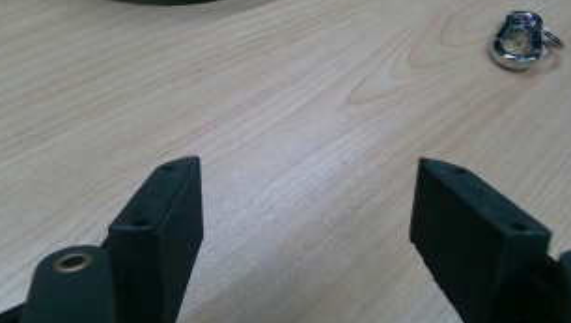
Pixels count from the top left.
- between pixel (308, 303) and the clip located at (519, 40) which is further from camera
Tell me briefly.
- The clip located at (519, 40).
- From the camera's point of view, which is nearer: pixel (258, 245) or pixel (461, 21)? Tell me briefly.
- Pixel (258, 245) sits closer.
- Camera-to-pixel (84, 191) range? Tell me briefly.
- Looks like 13.5 centimetres.
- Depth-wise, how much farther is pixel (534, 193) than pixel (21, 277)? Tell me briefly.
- 4.6 centimetres behind.
